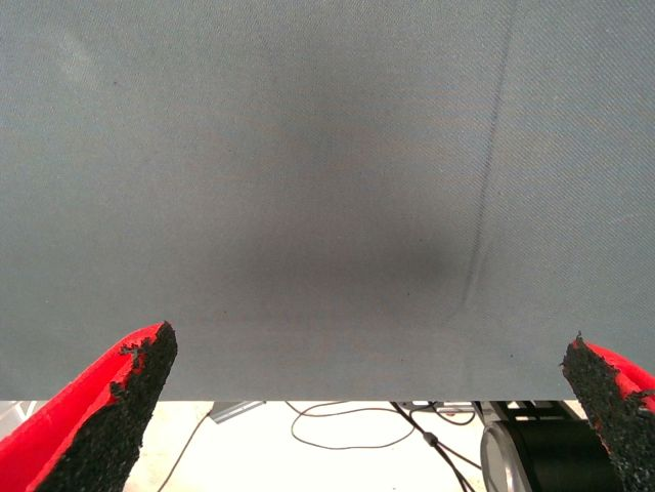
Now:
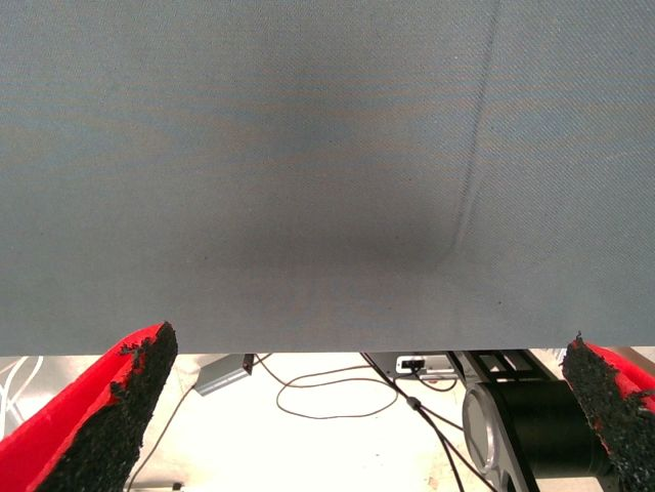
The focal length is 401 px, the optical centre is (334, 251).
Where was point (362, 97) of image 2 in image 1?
[374, 168]
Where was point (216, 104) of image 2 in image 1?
[238, 175]
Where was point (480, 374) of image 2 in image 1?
[498, 412]
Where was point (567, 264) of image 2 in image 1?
[578, 319]
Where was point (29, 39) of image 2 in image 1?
[74, 123]
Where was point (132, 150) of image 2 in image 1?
[160, 215]
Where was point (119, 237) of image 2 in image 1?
[145, 292]
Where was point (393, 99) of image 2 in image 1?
[403, 169]
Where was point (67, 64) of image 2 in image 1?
[105, 142]
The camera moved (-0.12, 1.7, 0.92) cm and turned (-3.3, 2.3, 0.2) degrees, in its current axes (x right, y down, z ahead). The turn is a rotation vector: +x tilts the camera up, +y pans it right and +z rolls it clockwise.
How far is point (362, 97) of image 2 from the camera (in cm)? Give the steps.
Same point in image 1: (374, 168)
Lens distortion: small
With the camera's turn undone = (374, 168) rotated by (3.3, -2.3, -0.2) degrees = (358, 144)
Disparity in y = 144 − 97 = 47 px
Pixels from centre = 144 − 251 = -107 px
Depth = (focal length × move down − pixels from centre × move ahead) / disparity = (401 × 1.7 − (-107) × 0.92) / 47 = (681.7 − (-98.44)) / 47 = 780.14 / 47 = 16.6 cm
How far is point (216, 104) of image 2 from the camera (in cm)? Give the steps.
Same point in image 1: (238, 175)
Lens distortion: small
With the camera's turn undone = (238, 175) rotated by (3.3, -2.3, -0.2) degrees = (219, 150)
Disparity in y = 150 − 104 = 46 px
Pixels from centre = 150 − 251 = -101 px
Depth = (focal length × move down − pixels from centre × move ahead) / disparity = (401 × 1.7 − (-101) × 0.92) / 46 = (681.7 − (-92.92)) / 46 = 774.62 / 46 = 16.8 cm
